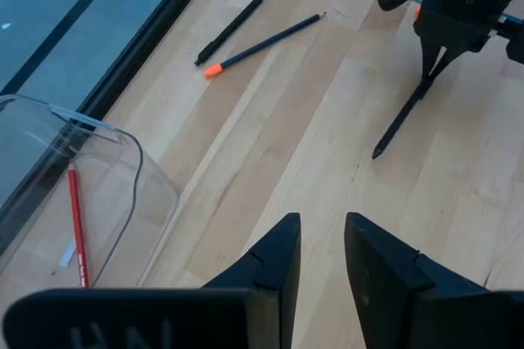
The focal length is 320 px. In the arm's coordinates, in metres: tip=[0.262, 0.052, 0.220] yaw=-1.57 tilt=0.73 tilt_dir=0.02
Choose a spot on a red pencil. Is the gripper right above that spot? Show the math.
Red pencil: at (74, 190)
Going straight down, the gripper lands at: (308, 279)
Offset right in the picture ≈ -0.270 m
Offset up in the picture ≈ 0.098 m
Picture right, in the arm's axes = (cos(yaw), sin(yaw)) = (cos(-1.57), sin(-1.57)) = (0.001, -1.000)
Picture up, in the arm's axes = (-sin(yaw), cos(yaw)) = (1.000, 0.001)
Move = offset right × picture right + offset up × picture up = -0.270 × (0.001, -1.000) + 0.098 × (1.000, 0.001) = (0.098, 0.270) m
New position = tip + move = (0.262, 0.052) + (0.098, 0.270) = (0.360, 0.322) m
Distance to move = √(0.098² + 0.270²) = 0.287 m
Lined up (within 0.02 m)? 0.287 ≥ 0.02, so no
